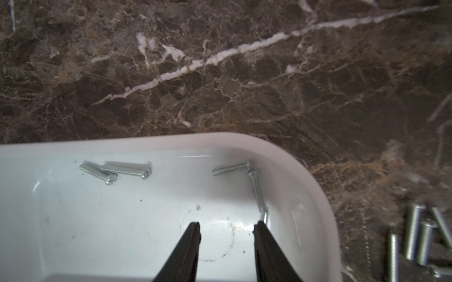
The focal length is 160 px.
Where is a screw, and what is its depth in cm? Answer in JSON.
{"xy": [109, 178], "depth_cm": 14.1}
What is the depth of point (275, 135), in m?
0.129
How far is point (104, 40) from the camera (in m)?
0.138
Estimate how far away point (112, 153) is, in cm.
14.3
